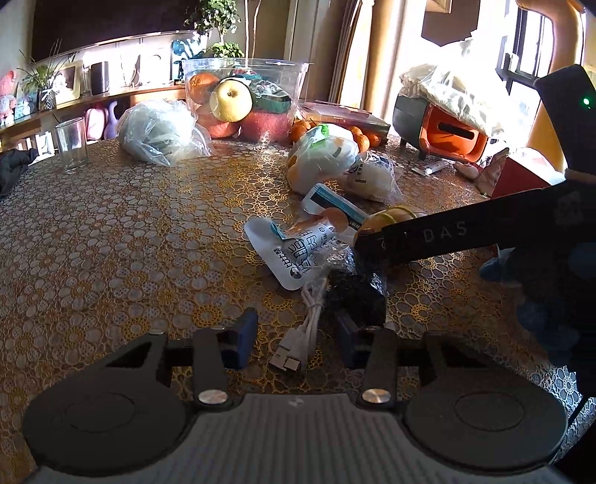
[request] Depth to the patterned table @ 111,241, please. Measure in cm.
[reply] around 21.3 centimetres
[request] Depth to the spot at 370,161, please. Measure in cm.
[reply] around 29.9 centimetres
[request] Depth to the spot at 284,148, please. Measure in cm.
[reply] around 44.1 centimetres
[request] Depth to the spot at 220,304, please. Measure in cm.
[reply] around 18.0 centimetres
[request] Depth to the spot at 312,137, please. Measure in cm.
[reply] around 29.8 centimetres
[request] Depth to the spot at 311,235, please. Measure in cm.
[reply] around 22.1 centimetres
